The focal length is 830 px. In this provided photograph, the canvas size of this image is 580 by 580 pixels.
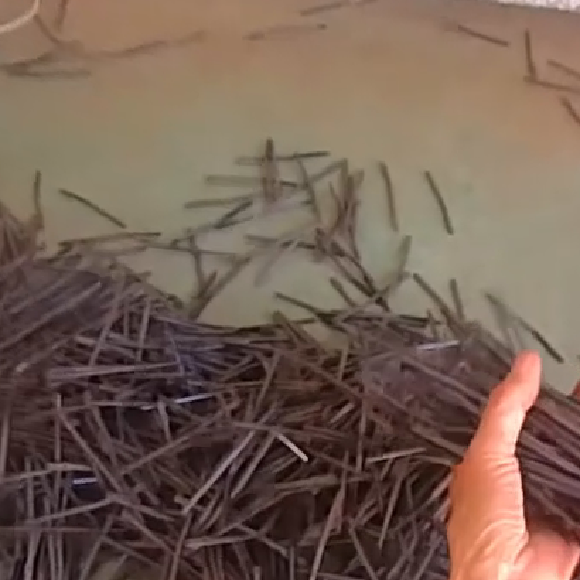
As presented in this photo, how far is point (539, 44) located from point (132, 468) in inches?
27.99

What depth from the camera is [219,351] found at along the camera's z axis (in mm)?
665

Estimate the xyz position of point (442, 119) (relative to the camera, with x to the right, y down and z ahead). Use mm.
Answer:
(164, -177, 899)

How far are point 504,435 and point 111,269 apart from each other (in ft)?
1.547

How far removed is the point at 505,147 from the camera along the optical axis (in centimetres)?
86.9

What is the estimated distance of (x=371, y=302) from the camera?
731 mm

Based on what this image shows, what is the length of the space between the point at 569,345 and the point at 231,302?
0.974 ft

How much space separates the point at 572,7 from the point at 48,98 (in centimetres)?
64.1

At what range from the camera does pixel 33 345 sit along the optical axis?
27.38 inches

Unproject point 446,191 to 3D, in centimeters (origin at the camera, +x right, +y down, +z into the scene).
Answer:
(15.7, -9.5, 83.0)

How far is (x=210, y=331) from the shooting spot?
0.694m

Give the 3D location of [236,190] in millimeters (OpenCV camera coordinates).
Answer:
(-51, -96, 854)

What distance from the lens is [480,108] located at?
911mm

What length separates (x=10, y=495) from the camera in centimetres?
58.6

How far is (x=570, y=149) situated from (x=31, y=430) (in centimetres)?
59.7

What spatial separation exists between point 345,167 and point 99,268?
266 millimetres

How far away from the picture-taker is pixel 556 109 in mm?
908

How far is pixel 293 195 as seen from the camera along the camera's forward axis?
0.839 meters
